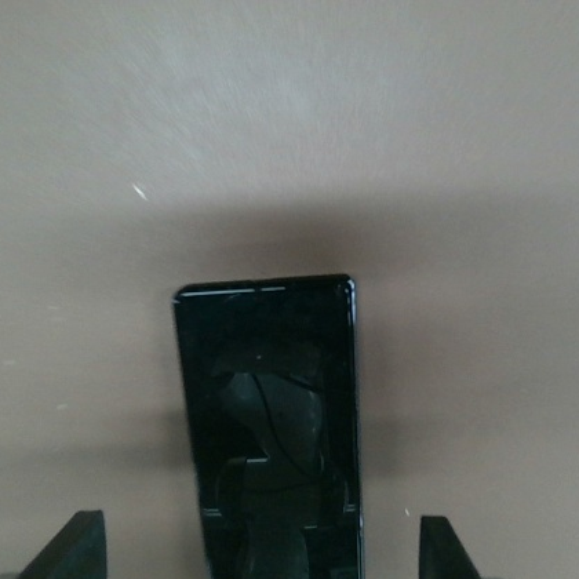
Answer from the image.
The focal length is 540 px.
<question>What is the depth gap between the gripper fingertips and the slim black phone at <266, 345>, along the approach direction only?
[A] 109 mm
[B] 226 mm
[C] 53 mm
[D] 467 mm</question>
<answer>[C]</answer>
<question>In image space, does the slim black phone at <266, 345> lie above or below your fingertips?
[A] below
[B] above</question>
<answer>[B]</answer>
